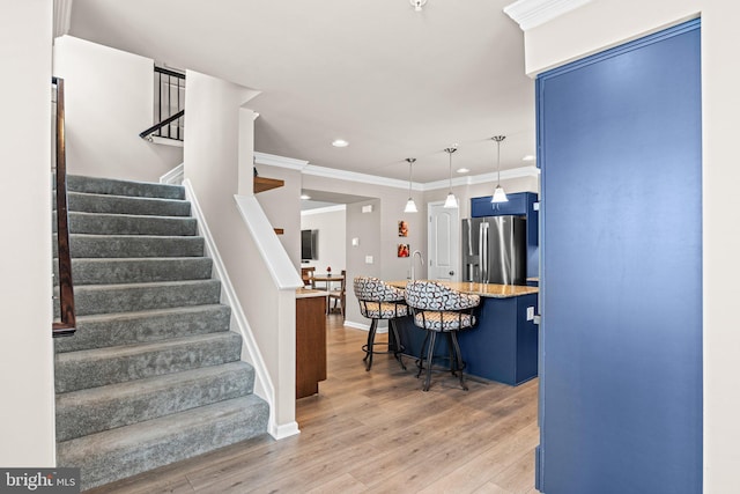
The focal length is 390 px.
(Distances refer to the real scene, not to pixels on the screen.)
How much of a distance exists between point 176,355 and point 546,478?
8.02ft

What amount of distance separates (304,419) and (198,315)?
1179mm

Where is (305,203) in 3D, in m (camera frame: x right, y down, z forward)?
(-1.60, -1.10, 9.68)

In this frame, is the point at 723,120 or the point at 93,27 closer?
the point at 723,120

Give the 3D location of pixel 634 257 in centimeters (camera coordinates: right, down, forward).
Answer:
(114, 4, 167)

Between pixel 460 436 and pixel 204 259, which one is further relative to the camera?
pixel 204 259

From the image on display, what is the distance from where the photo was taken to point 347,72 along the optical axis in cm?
260

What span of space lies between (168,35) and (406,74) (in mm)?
1448

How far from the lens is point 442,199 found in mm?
6547

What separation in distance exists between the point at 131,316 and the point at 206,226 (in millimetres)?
1270

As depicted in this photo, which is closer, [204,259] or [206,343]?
[206,343]

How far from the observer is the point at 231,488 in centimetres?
209

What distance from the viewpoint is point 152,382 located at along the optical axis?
8.43 ft

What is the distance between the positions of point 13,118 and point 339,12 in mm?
1440

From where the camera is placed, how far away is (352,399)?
133 inches

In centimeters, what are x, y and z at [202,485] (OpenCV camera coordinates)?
(-91, 130, 212)

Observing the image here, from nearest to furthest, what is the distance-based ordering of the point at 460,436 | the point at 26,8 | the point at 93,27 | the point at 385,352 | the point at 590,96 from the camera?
the point at 26,8
the point at 590,96
the point at 93,27
the point at 460,436
the point at 385,352

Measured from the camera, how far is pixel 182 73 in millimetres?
5066

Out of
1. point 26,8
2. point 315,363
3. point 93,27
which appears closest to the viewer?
point 26,8

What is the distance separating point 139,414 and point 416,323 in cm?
236

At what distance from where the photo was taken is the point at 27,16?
1.36m

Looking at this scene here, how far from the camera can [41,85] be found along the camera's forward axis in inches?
54.3

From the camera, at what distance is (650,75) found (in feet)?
5.32
